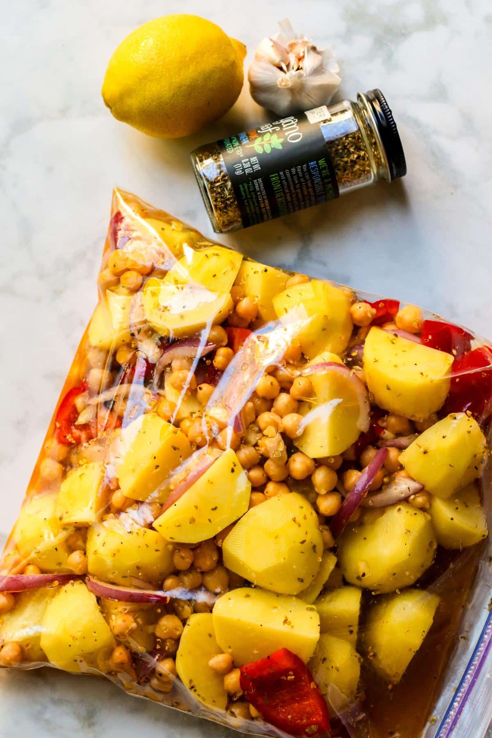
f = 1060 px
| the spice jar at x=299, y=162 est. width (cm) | 5 |
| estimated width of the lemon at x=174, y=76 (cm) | 6 |
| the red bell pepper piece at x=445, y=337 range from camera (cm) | 49 |
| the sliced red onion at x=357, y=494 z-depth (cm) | 47 |
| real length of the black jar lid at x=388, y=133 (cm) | 5 |
